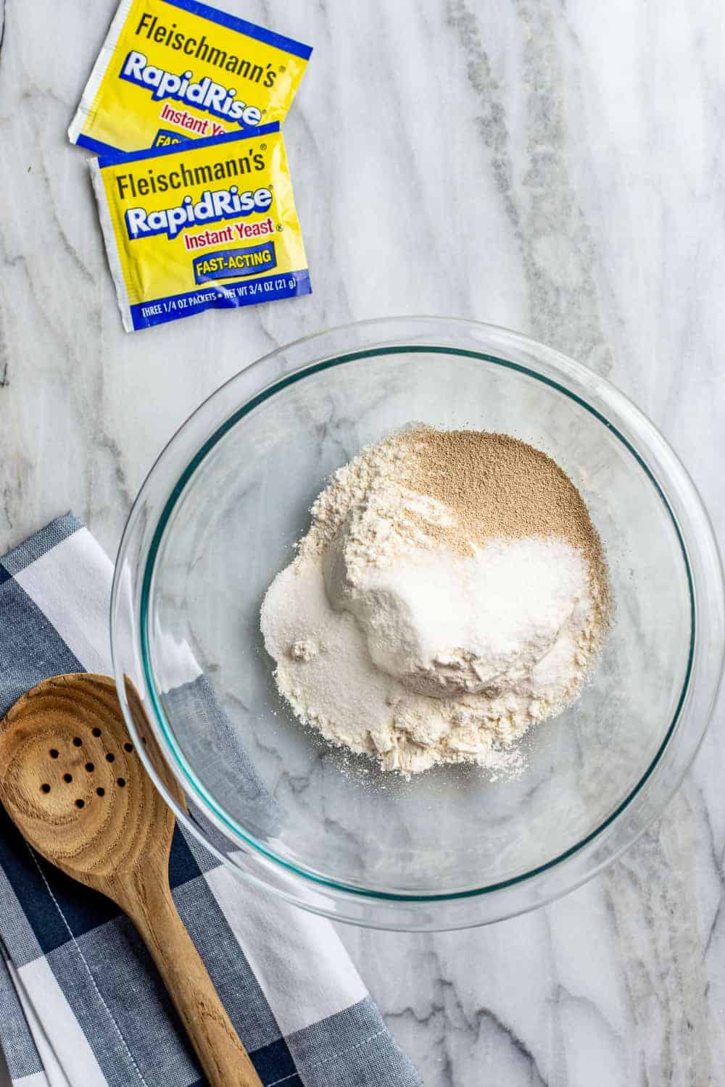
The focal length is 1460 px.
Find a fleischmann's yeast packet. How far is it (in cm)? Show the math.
Position in the image: (201, 227)
Edge pixels: (106, 243), (295, 210)
Span in the image = √((295 - 106)² + (243 - 210)²) = 192 px
True span ≈ 8.3 cm
Depth = focal length · true span / span in the image = 1460 · 8.3 / 192 = 63.1 cm
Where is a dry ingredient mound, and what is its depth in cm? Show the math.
Position in the image: (440, 601)
Edge pixels: (330, 738), (551, 461)
Span in the image = √((551 - 330)² + (738 - 461)²) = 354 px
True span ≈ 14.1 cm
Depth = focal length · true span / span in the image = 1460 · 14.1 / 354 = 58.2 cm
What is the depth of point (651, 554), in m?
0.596
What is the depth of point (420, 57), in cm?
64.0
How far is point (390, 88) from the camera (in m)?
0.640
